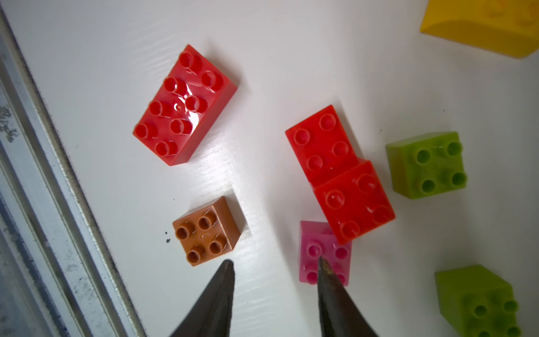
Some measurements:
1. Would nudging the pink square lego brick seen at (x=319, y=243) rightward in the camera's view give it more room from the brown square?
yes
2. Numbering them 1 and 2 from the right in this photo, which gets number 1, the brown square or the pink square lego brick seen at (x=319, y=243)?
the pink square lego brick
